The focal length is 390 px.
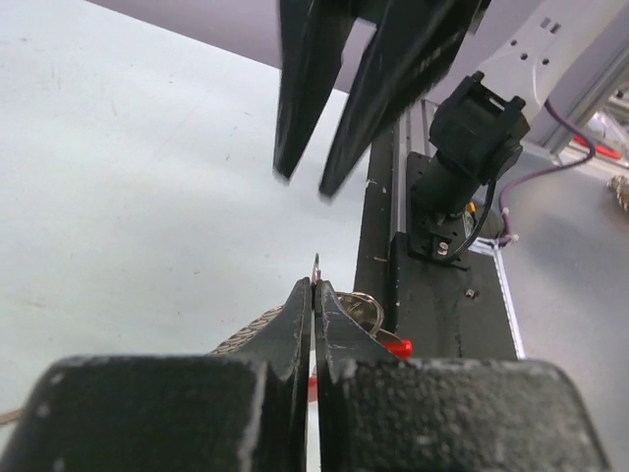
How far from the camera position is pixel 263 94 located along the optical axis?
0.557 m

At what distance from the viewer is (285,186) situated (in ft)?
1.407

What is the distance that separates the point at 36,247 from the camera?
0.971 ft

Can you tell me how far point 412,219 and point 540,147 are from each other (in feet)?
1.450

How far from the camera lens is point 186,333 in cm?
28.3

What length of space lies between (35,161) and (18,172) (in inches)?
0.79

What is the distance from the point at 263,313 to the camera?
0.312 m

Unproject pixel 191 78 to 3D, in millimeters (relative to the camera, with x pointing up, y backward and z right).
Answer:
(225, -533, -177)

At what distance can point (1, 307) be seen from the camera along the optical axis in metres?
0.259

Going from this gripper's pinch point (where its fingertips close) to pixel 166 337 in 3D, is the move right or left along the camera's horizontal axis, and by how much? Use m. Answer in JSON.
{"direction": "left", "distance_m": 0.108}

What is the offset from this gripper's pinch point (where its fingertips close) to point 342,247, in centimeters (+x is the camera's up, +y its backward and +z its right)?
(0.9, -24.1, 2.7)

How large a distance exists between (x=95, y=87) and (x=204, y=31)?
0.284 metres

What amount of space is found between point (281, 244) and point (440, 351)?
0.173 metres

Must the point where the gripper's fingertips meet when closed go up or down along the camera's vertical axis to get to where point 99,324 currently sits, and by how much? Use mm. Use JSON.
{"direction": "down", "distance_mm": 42}

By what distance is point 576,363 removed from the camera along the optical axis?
1.206 ft

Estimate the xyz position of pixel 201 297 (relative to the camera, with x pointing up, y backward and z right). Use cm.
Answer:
(-4.7, -30.6, -9.3)

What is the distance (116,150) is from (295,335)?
1.255ft

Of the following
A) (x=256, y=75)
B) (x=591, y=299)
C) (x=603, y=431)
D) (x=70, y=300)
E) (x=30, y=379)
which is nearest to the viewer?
(x=30, y=379)

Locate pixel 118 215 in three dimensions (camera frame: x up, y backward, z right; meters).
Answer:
(0.021, -0.338, -0.177)

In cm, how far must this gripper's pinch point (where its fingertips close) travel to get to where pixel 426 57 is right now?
9.8

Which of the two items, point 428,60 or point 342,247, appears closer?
point 428,60

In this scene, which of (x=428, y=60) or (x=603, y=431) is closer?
(x=428, y=60)

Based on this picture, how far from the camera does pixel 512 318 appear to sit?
1.252 ft

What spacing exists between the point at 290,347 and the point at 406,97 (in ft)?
0.388

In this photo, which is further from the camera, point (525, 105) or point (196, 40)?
point (196, 40)

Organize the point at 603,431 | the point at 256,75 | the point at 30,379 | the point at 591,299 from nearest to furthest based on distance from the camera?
the point at 30,379 < the point at 603,431 < the point at 591,299 < the point at 256,75

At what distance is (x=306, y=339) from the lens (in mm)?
90
